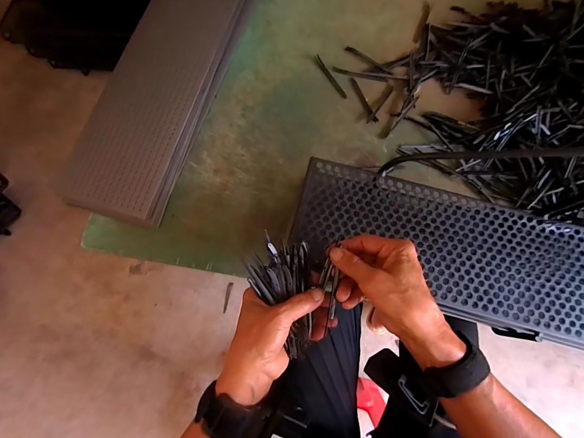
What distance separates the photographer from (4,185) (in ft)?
2.88

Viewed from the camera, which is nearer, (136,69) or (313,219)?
(313,219)

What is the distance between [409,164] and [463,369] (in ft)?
1.07

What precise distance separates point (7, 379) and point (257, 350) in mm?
1081

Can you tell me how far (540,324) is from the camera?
0.44 m

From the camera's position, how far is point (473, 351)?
0.849 feet

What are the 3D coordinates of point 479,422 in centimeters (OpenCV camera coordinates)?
(15.4, 16.7, 25.8)

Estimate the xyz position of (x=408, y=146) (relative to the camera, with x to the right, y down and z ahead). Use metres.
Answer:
(0.187, -0.117, 0.501)

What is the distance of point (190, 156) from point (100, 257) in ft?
2.40

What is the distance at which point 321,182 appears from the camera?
39.9 cm

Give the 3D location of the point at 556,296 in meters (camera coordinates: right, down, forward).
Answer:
(0.382, 0.113, 0.453)

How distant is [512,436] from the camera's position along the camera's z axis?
0.25m

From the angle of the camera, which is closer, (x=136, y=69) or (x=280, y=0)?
(x=136, y=69)

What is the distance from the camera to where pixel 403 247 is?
11.48 inches

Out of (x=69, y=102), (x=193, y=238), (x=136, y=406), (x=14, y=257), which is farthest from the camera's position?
(x=69, y=102)

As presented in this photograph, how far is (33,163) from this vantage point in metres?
1.16

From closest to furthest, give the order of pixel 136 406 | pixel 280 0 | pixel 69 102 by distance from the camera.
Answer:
pixel 280 0, pixel 136 406, pixel 69 102

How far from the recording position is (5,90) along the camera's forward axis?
117.1 cm

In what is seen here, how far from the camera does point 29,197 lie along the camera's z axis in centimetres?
115.3

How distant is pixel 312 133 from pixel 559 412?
1.13 meters

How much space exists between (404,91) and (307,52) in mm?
183

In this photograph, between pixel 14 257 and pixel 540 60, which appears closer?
pixel 540 60

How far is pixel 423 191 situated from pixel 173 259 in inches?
15.52
